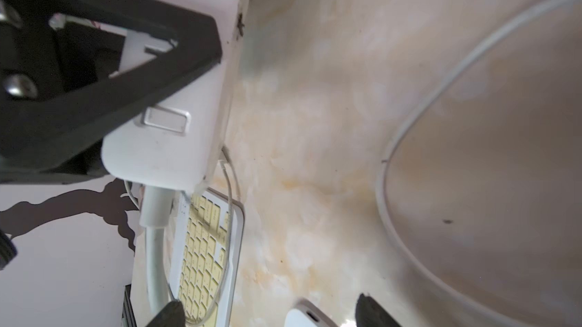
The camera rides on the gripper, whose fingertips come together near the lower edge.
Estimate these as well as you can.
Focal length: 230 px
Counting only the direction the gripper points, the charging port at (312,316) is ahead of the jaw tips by 0.029m.
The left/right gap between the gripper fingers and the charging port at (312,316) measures 0.026m to the right.
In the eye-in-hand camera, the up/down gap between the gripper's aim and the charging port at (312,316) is 0.044m down.
